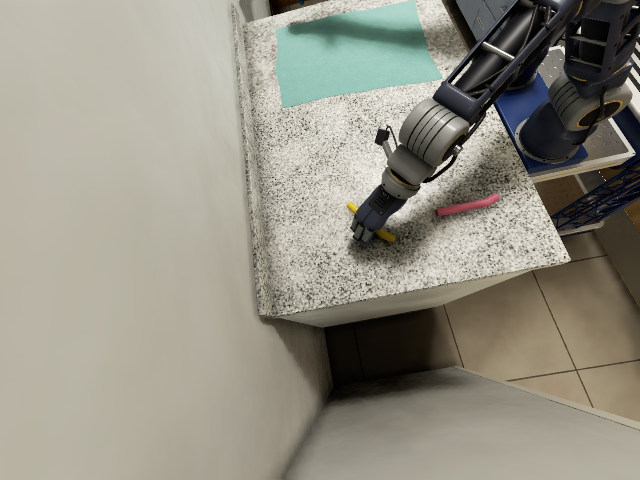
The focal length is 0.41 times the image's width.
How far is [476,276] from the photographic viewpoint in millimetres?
523

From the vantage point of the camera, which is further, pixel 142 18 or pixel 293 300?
pixel 293 300

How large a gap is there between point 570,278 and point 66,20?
1798 mm

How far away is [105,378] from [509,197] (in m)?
0.672

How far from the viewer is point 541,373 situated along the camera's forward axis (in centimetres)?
121.0

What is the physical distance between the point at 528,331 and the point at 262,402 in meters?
1.338

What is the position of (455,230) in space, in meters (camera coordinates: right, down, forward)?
(0.271, -0.019, 0.557)

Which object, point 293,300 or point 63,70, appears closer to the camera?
point 63,70

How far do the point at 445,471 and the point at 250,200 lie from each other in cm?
55.0

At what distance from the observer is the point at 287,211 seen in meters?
0.623

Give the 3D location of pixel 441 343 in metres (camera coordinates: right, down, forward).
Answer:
(0.567, 0.483, 1.301)

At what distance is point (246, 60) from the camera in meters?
0.799

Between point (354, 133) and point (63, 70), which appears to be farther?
point (354, 133)

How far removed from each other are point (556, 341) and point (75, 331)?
165.7cm

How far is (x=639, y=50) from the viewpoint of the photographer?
81.2 cm

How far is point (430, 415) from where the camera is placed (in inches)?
25.34

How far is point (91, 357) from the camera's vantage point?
18.1 centimetres

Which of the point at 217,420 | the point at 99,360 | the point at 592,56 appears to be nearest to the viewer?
the point at 99,360

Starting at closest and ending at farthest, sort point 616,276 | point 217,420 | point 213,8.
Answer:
point 217,420
point 213,8
point 616,276

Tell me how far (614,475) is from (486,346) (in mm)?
1064

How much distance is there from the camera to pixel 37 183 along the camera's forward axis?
170 millimetres

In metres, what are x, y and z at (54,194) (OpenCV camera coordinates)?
(-0.170, -0.029, 0.179)

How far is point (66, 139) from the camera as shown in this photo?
19.5 cm
